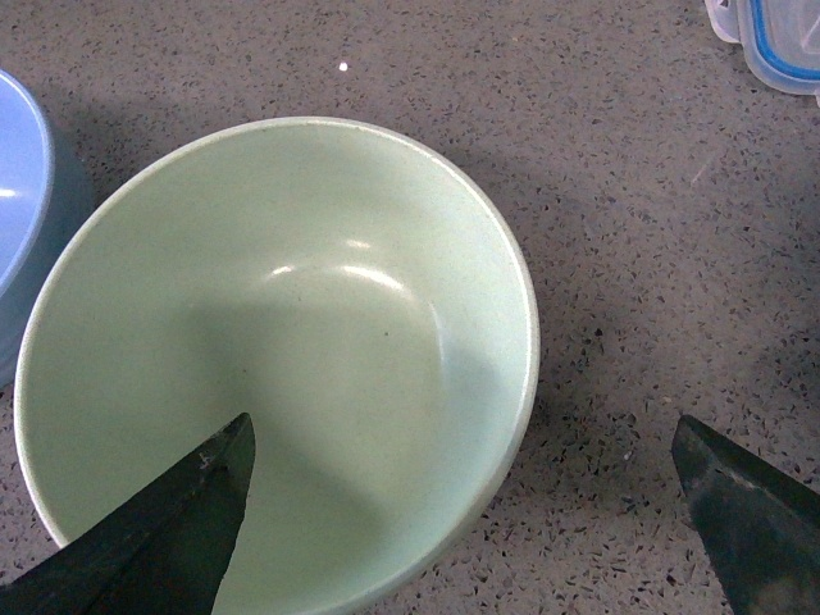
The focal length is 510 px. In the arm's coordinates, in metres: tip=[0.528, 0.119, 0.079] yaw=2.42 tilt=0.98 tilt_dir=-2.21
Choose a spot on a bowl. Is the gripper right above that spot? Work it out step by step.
Bowl: pixel (305, 274)
Where the gripper would land: (460, 480)
Gap right in the picture ≈ -0.054 m
Gap up in the picture ≈ 0.069 m
Picture right, in the arm's axes = (cos(yaw), sin(yaw)) = (cos(2.42), sin(2.42)) = (-0.751, 0.661)
Picture up, in the arm's axes = (-sin(yaw), cos(yaw)) = (-0.661, -0.751)
Move = gap right * picture right + gap up * picture up = -0.054 * (-0.751, 0.661) + 0.069 * (-0.661, -0.751) = (-0.005, -0.088) m
New position = tip + move = (0.528, 0.119) + (-0.005, -0.088) = (0.523, 0.031) m
Distance to move = sqrt((-0.005)^2 + (-0.088)^2) = 0.088 m
Lined up (within 0.02 m)? 0.088 >= 0.02, so no
